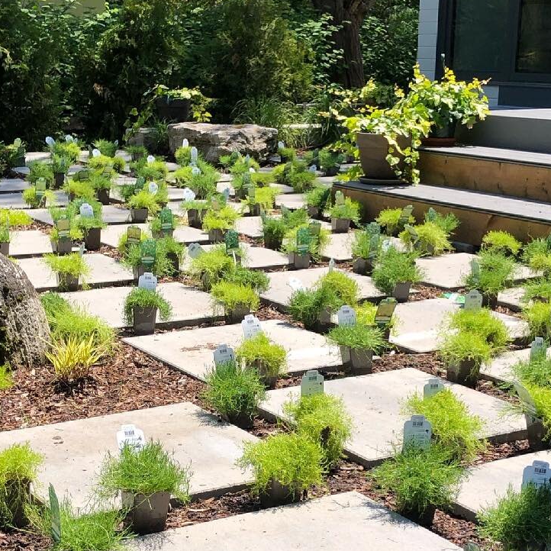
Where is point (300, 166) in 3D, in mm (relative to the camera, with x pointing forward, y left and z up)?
(8317, -210, 922)

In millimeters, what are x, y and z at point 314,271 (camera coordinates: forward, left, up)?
(5345, -207, 26)

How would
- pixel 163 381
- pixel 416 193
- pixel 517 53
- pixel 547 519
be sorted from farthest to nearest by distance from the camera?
pixel 517 53 → pixel 416 193 → pixel 163 381 → pixel 547 519

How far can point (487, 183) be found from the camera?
663 cm

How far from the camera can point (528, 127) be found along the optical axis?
6.82 m

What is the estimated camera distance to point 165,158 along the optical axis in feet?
31.5

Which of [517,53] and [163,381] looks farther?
[517,53]

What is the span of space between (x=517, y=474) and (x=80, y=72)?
28.7 feet

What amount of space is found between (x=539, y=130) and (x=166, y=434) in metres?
4.48

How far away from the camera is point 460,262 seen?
5.61 metres

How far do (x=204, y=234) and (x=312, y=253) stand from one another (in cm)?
85

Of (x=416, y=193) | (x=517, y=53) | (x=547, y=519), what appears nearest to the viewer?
(x=547, y=519)

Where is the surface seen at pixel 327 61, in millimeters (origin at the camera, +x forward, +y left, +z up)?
(12698, -673, 2789)

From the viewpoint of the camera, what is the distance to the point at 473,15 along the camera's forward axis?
10.5 m

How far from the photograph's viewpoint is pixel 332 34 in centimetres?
1325

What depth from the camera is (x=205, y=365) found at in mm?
3718

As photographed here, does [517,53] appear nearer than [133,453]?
No

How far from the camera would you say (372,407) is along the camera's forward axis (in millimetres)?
3311

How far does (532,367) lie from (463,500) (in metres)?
0.89

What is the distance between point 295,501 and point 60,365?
116 centimetres

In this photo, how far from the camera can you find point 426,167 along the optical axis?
23.2 feet

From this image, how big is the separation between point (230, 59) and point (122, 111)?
1.31 m

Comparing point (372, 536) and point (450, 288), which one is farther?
point (450, 288)
